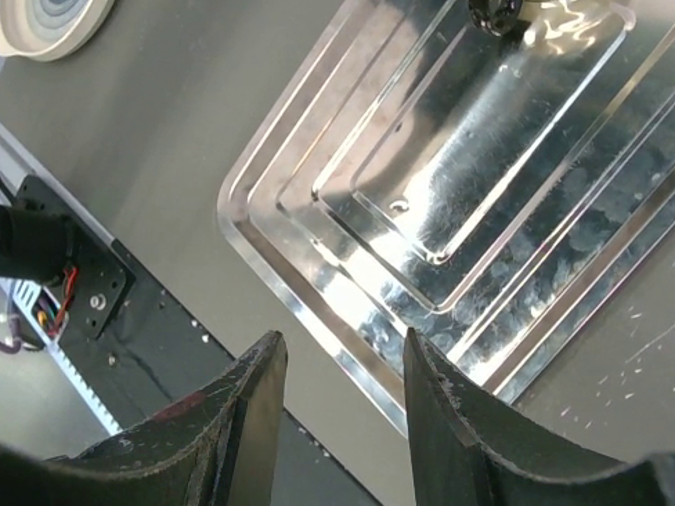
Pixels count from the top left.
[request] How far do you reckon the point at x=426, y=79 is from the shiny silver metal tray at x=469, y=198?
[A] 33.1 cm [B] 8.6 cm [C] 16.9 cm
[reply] B
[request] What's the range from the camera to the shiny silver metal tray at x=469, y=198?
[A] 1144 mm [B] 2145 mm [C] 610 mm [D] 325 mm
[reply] D
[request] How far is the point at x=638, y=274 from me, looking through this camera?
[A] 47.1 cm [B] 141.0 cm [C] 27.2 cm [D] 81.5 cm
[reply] C
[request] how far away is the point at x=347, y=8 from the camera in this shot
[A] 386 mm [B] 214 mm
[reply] A
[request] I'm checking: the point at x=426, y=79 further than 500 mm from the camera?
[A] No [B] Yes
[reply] A
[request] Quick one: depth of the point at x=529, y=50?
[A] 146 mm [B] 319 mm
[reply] B
